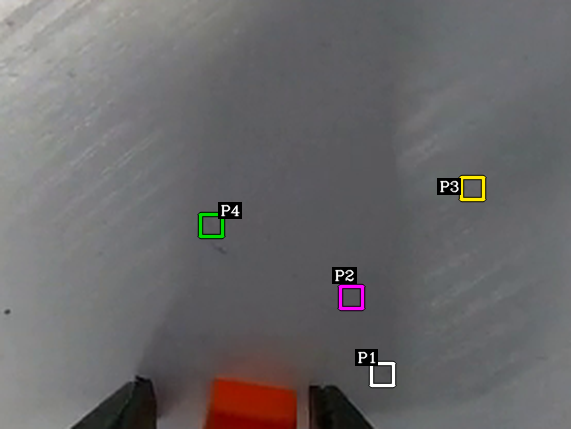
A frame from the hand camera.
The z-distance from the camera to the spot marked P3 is 133 mm.
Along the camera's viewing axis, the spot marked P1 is 146 mm out.
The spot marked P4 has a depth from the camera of 135 mm.
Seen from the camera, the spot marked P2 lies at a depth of 140 mm.
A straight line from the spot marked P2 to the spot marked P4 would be 27 mm long.
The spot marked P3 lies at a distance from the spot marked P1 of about 38 mm.
